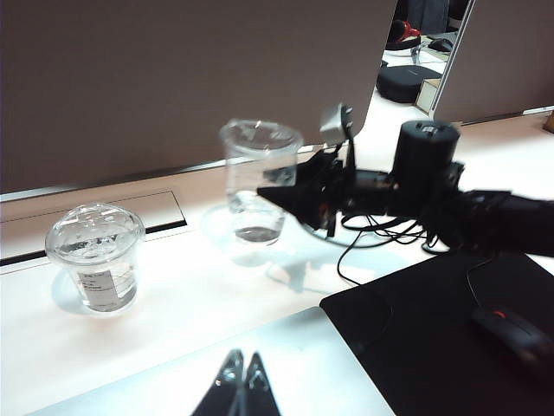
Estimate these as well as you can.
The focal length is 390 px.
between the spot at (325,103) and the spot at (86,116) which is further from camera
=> spot at (325,103)
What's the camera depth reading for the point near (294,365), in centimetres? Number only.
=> 42.2
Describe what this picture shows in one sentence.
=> A black robot arm reaches its gripper toward a clear plastic container on a white desk, with another clear container to the left and a black mat on the right.
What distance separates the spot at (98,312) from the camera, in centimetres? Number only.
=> 46.4
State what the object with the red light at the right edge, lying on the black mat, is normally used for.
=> It looks like a computer mouse, which is normally used to move a pointer on a screen.
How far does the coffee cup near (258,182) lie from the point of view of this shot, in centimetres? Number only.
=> 45.4
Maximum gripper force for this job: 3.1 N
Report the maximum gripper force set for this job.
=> 3.1 N
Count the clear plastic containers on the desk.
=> Two
